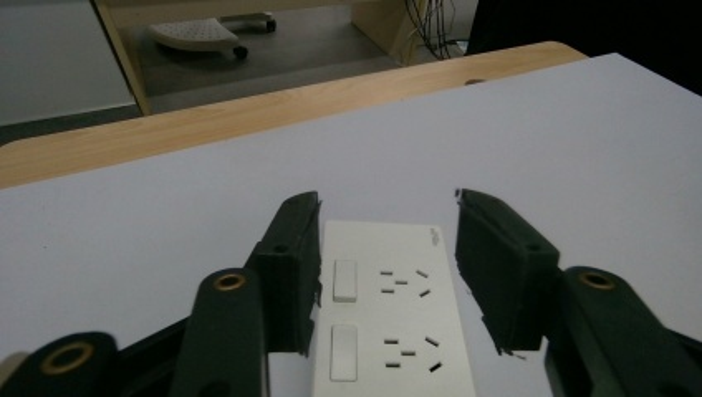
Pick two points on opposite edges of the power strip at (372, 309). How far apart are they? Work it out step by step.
True size: about 8.2 cm
Edge pixels: (320, 309), (456, 309)
Apparent size = 456 - 320 = 136 px
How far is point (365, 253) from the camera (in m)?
0.238
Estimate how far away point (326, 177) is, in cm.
31.9
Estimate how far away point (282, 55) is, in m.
1.791
